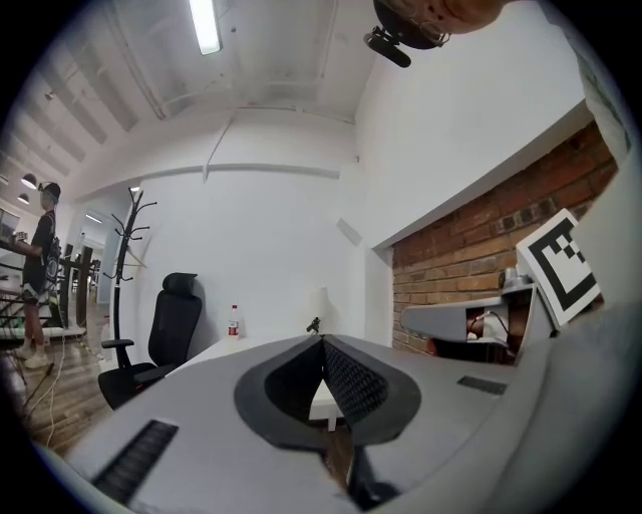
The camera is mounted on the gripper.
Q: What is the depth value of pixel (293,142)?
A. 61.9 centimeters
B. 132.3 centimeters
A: B.
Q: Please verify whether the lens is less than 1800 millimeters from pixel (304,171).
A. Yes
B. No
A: A.
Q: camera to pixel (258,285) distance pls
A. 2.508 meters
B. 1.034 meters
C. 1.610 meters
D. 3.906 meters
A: B.
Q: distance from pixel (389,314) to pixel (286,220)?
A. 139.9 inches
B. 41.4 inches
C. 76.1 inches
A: B.
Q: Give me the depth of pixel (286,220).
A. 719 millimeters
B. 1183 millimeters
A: B.
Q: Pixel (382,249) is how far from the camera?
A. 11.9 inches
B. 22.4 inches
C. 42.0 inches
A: C.
